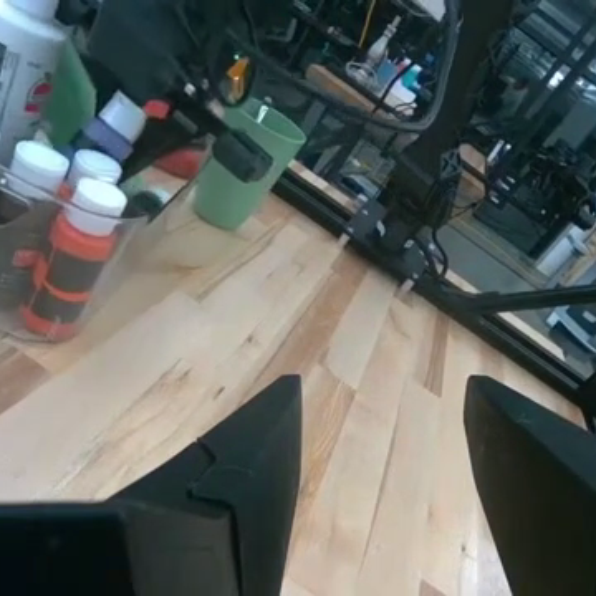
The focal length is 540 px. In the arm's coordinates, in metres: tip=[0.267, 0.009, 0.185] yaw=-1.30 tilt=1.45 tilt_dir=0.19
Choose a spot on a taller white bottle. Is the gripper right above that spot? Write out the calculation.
Taller white bottle: at (19, 35)
Spot straight below the gripper: below the image
Error right in the image ≈ -0.206 m
Error up in the image ≈ 0.262 m
Image right, in the arm's axes = (cos(yaw), sin(yaw)) = (cos(-1.30), sin(-1.30)) = (0.267, -0.964)
Image up, in the arm's axes = (-sin(yaw), cos(yaw)) = (0.964, 0.267)
Move = error right × image right + error up × image up = -0.206 × (0.267, -0.964) + 0.262 × (0.964, 0.267) = (0.198, 0.269) m
Target = tip + move = (0.267, 0.009) + (0.198, 0.269) = (0.465, 0.278) m
Distance to move = √(0.198² + 0.269²) = 0.334 m
Lined up (within 0.02 m)? 0.334 ≥ 0.02, so no
